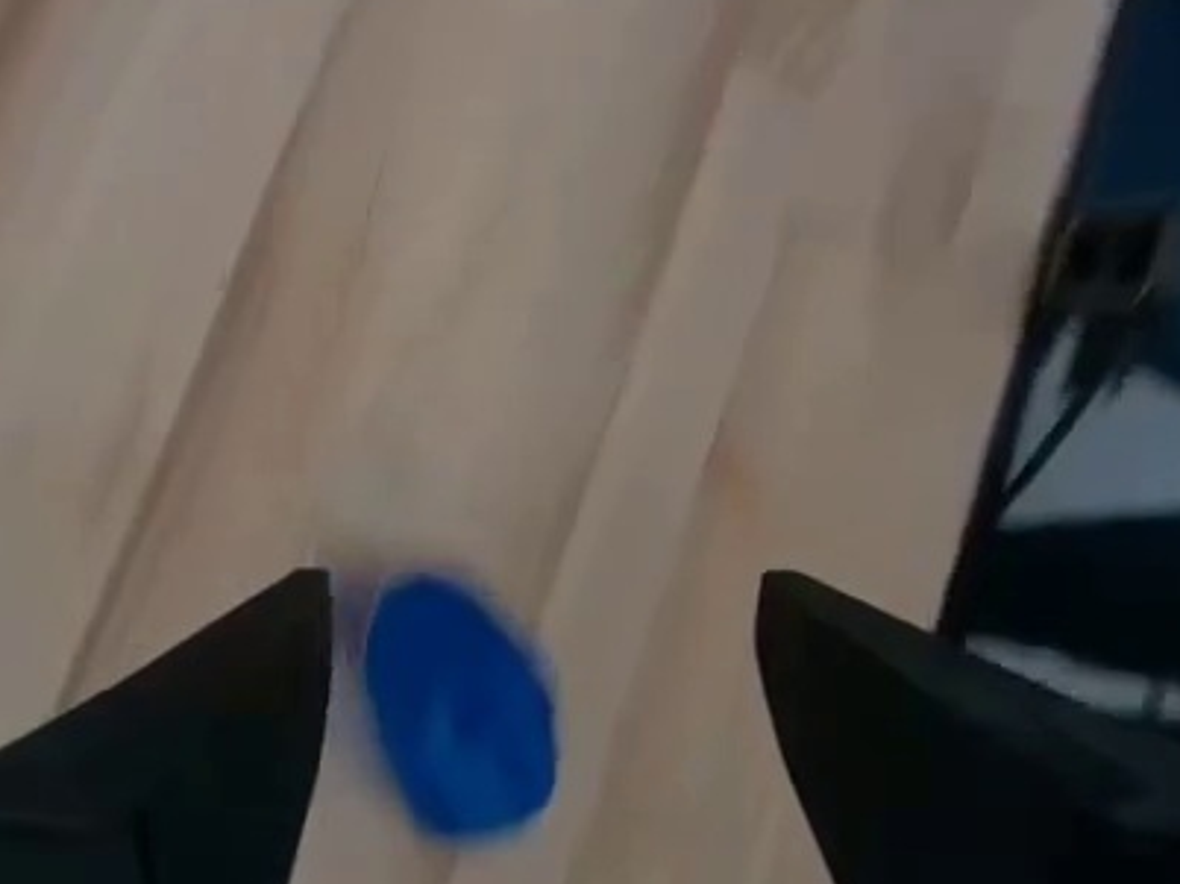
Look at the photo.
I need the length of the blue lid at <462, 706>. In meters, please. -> ~0.062 meters.
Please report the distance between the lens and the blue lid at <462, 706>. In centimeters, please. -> ~21.0 centimeters.
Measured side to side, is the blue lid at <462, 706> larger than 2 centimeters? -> Yes.
